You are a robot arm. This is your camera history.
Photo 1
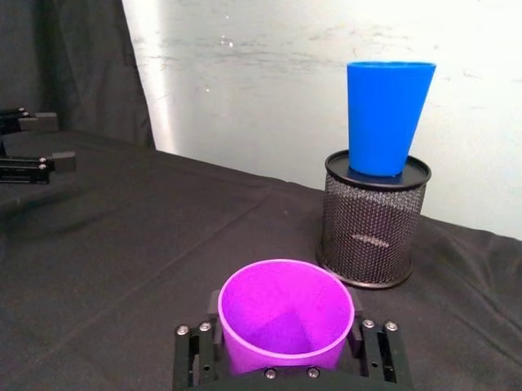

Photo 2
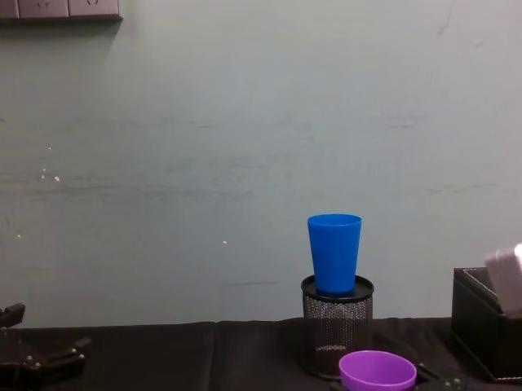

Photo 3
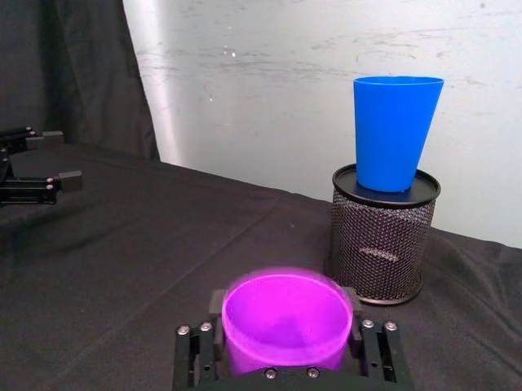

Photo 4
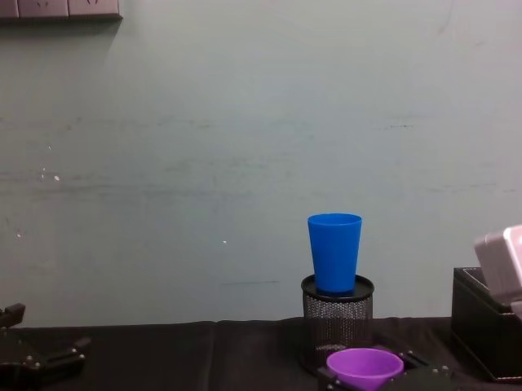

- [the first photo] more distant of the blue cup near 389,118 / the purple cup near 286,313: the blue cup
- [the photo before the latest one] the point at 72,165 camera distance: 0.618 m
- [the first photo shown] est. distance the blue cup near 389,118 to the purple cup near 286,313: 0.154 m
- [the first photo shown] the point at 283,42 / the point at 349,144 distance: 0.531 m
